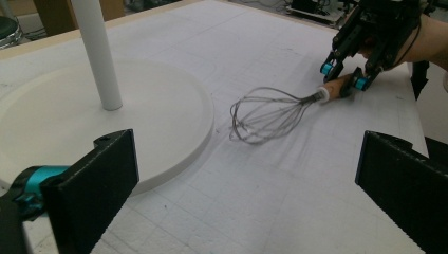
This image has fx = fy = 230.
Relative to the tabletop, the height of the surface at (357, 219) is 0 centimeters.
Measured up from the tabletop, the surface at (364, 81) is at 4 centimeters.
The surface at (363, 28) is 8 centimeters above the tabletop.
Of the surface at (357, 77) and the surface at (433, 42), the surface at (433, 42) is higher.
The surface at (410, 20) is 11 centimeters above the tabletop.
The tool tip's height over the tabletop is 8 centimeters.
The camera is 16 centimeters above the tabletop.
